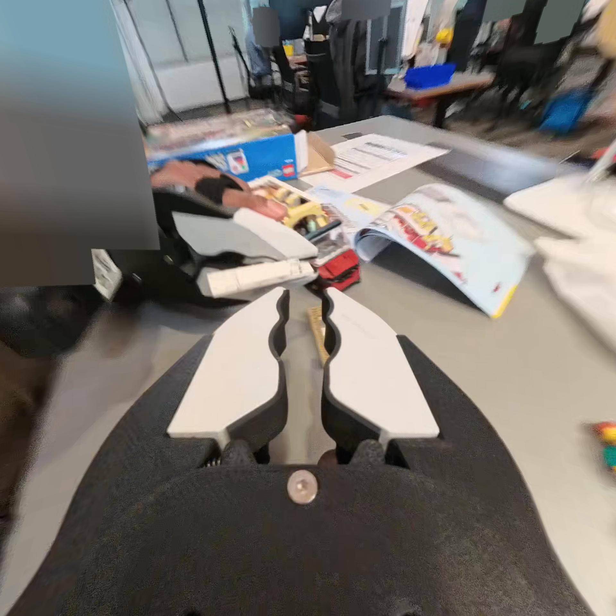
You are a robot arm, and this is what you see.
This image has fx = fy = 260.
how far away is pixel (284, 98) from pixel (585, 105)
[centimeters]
316.0 centimeters.
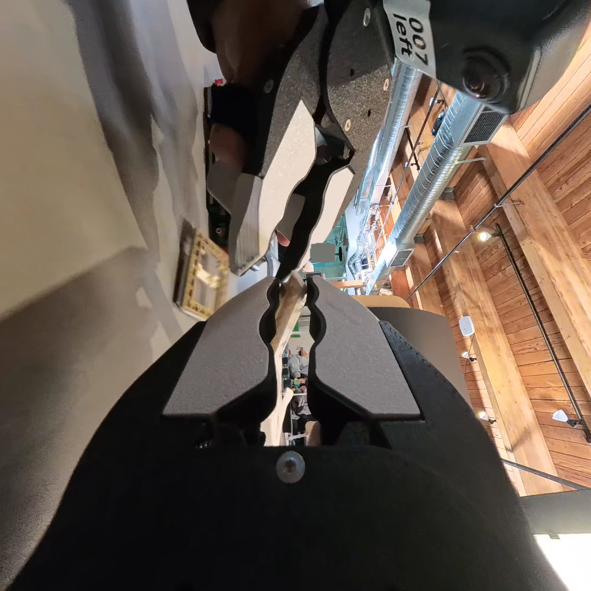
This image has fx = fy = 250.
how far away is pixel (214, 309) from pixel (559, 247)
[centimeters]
326.3 centimeters.
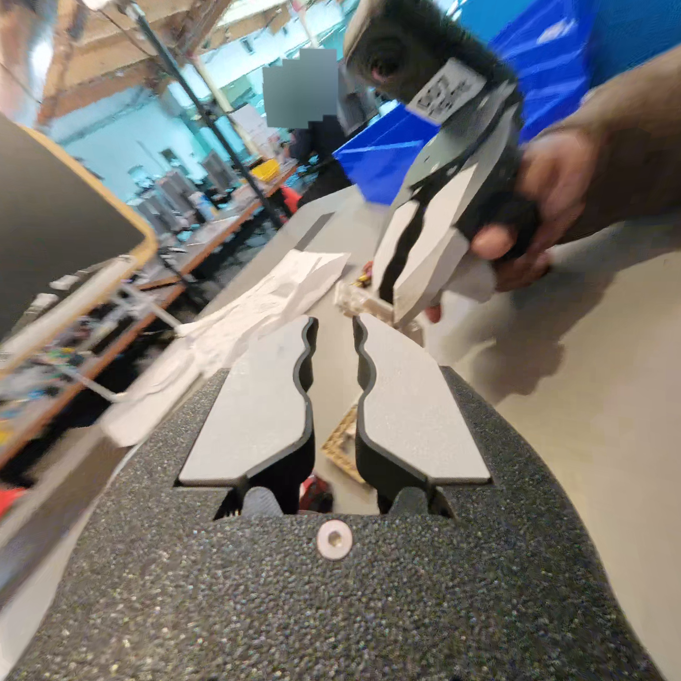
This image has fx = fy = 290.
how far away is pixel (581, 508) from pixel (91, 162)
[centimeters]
697.3 centimeters.
